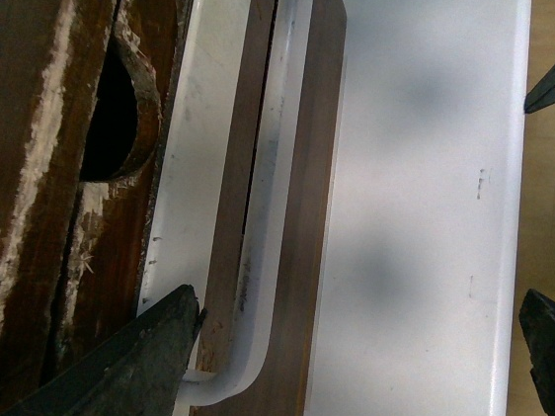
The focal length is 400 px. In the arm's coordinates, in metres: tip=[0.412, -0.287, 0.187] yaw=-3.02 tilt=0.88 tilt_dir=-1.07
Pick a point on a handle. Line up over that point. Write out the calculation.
Handle: pixel (267, 233)
Spot straight below the gripper: (434, 325)
Offset right in the image: about -0.024 m
Offset up in the image: about 0.018 m
Image right, in the arm's axes = (cos(yaw), sin(yaw)) = (cos(-3.02), sin(-3.02)) = (-0.993, -0.121)
Image up, in the arm's axes = (-sin(yaw), cos(yaw)) = (0.121, -0.993)
Move = offset right * image right + offset up * image up = -0.024 * (-0.993, -0.121) + 0.018 * (0.121, -0.993) = (0.026, -0.015) m
Goal = tip + move = (0.412, -0.287) + (0.026, -0.015) = (0.438, -0.302) m
Length of the move = sqrt(0.026^2 + (-0.015)^2) = 0.030 m
Lined up before moving (within 0.02 m)? 0.030 >= 0.02, so no
